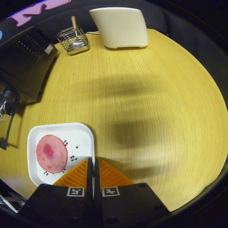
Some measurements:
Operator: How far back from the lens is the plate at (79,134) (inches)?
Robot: 7 inches
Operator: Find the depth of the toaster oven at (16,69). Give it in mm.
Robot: 121 millimetres
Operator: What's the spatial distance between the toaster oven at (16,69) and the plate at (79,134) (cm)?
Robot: 21 centimetres
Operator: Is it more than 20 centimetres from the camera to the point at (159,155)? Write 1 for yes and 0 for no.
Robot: 0
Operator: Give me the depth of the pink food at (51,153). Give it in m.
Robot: 0.15 metres
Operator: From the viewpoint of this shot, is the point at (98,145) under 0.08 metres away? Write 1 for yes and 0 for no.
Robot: 0
